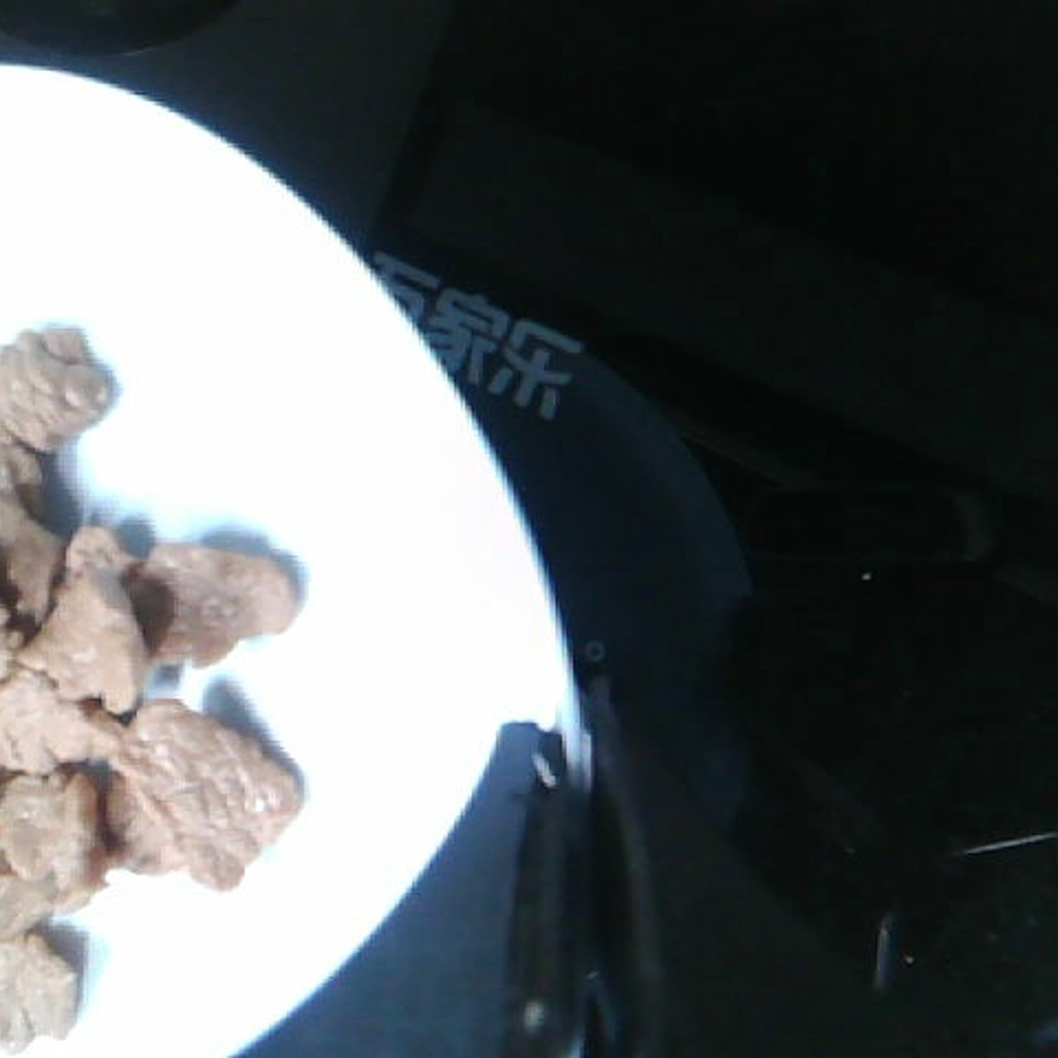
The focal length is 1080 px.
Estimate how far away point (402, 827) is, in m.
0.136
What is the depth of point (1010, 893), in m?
0.171
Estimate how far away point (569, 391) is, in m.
0.183
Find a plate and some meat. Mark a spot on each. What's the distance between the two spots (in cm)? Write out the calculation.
Plate: pixel (300, 397), depth ≈ 13.5 cm
Meat: pixel (36, 662), depth ≈ 14.8 cm
Offset in the image plane ≈ 5.2 cm
Depth offset = 14.8 − 13.5 = 1.3 cm
Straight-line distance = √(offset in the image plane² + depth offset²) = √(5.2² + 1.3²) = 5.4 cm
